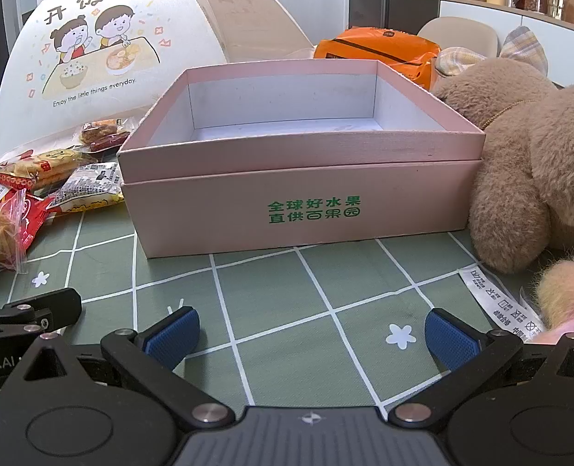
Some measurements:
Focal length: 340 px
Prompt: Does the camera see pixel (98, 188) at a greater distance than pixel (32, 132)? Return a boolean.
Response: False

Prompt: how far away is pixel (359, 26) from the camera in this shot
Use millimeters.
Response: About 1674 mm.

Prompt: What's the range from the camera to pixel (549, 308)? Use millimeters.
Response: Approximately 108 mm.

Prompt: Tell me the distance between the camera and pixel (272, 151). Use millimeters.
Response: That's 164 mm.

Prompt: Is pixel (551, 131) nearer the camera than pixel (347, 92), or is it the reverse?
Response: Pixel (551, 131) is the nearer one.

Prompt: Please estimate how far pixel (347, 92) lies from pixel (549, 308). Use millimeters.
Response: Somewhere around 287 mm.

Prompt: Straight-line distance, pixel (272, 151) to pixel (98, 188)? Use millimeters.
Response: The distance is about 143 mm.

